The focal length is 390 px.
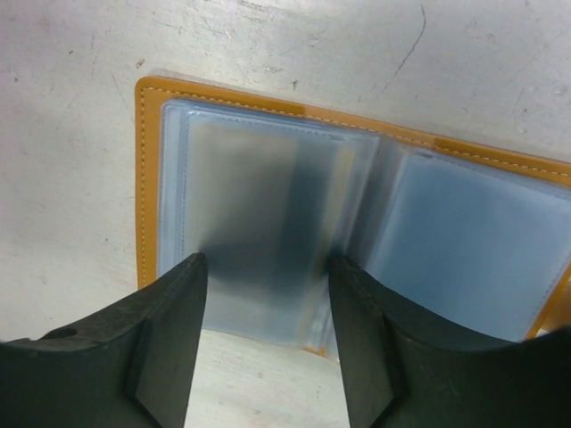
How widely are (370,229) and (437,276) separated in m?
0.027

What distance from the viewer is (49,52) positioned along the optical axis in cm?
13.6

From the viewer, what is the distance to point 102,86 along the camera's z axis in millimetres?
138

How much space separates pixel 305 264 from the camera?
147mm

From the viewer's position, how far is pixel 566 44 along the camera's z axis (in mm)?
112

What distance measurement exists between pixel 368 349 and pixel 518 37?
0.099 m

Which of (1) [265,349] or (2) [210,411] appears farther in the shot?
(2) [210,411]

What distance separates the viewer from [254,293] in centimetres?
15.7

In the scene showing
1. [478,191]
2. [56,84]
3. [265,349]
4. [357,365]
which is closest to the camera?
[357,365]

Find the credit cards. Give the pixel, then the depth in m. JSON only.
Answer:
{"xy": [479, 241], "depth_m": 0.126}

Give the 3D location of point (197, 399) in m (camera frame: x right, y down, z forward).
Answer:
(-0.047, 0.099, 0.205)

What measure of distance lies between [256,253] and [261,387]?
3.32 inches

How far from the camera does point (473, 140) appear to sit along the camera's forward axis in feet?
0.417

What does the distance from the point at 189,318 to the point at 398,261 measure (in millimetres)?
72

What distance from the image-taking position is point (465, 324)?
0.137m

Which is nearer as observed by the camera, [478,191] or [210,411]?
[478,191]

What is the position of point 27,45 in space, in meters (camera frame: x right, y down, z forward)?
(-0.094, -0.061, 0.136)

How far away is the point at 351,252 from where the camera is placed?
142 mm
